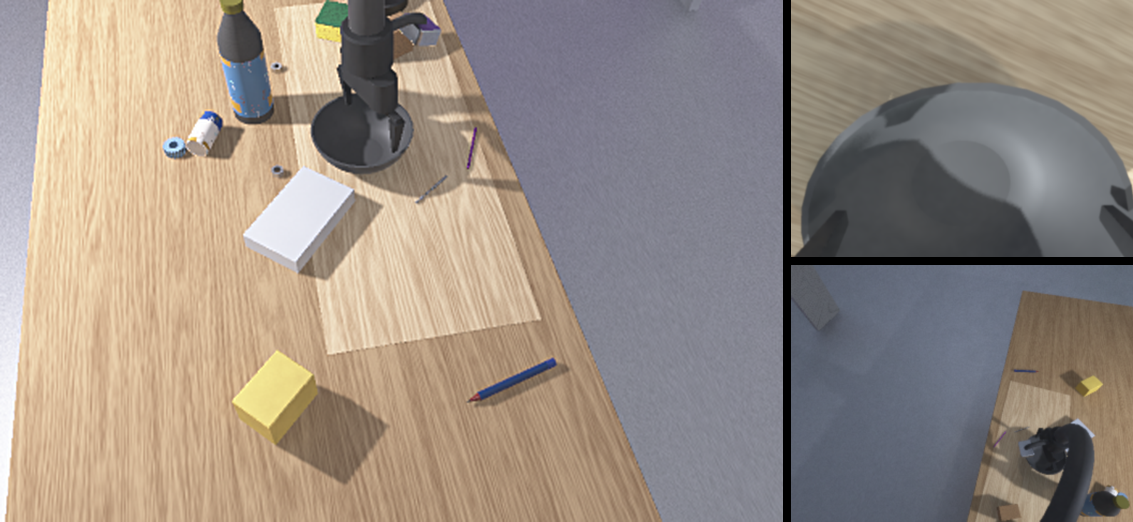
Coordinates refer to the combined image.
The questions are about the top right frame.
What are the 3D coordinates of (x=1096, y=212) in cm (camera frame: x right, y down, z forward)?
(6.5, 4.1, 14.9)

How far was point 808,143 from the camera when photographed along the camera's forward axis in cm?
16.4

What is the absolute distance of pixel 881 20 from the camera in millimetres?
143

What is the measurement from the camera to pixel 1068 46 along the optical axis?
0.505ft

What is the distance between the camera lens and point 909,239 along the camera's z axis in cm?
18.0

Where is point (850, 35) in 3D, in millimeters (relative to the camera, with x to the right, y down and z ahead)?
(-56, -47, 144)

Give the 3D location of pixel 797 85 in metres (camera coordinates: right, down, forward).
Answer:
(-0.087, -0.023, 0.152)

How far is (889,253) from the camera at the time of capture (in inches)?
6.72

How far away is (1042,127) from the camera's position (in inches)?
5.63

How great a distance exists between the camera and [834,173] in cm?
13.0

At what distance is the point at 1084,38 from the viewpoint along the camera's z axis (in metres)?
0.153

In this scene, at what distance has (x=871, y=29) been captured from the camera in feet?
0.473
